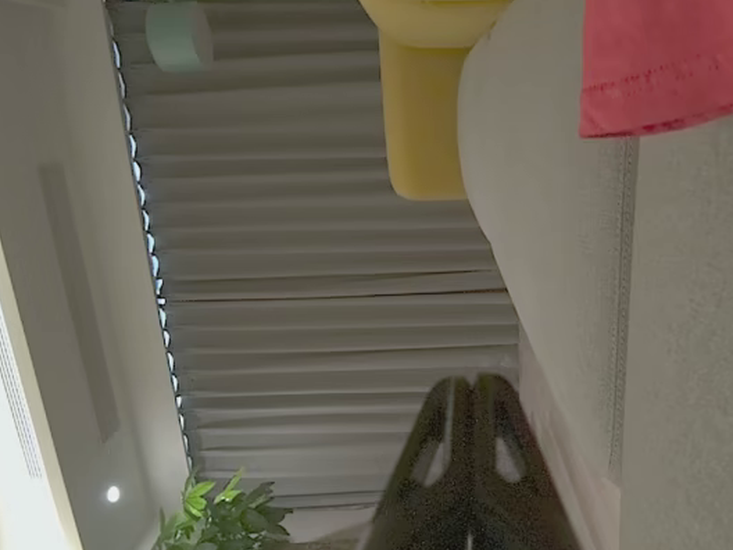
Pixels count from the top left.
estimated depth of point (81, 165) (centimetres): 382.6
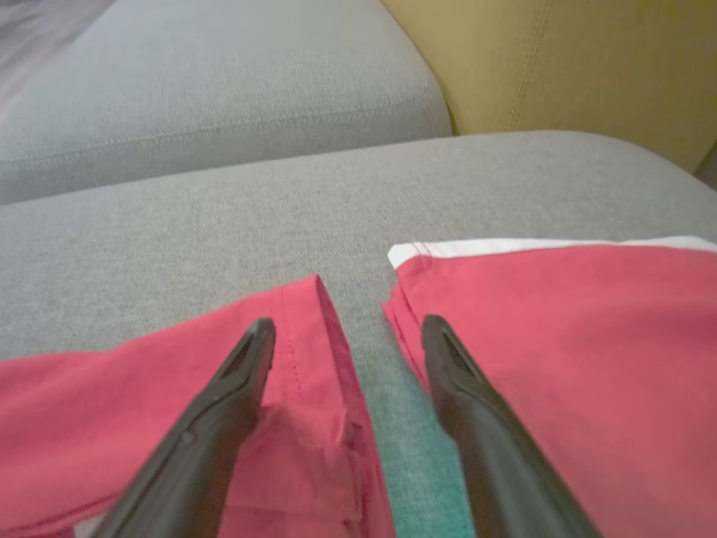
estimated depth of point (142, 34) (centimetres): 50.7
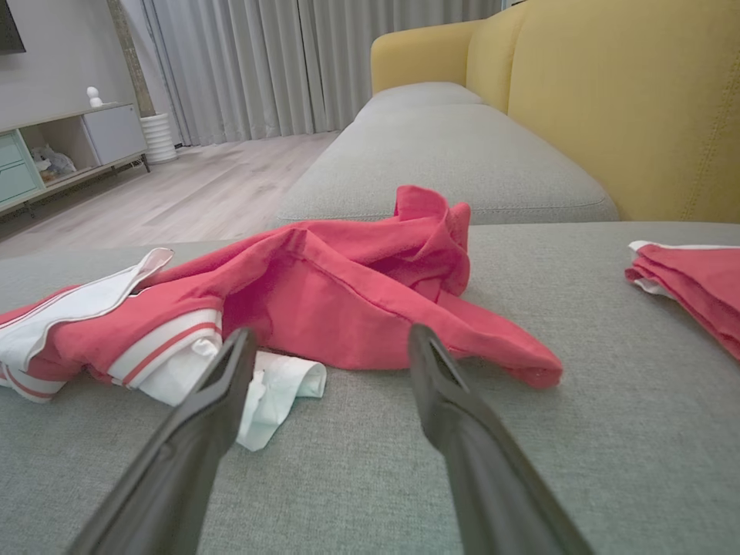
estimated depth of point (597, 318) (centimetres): 25.4
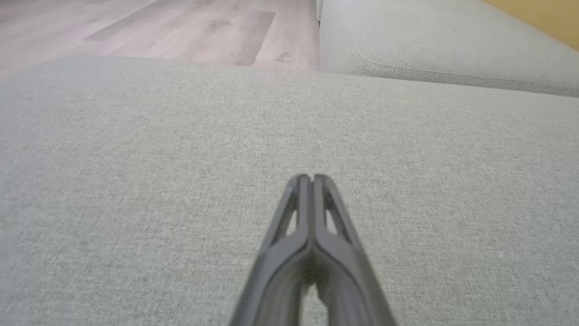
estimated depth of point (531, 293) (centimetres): 19.3
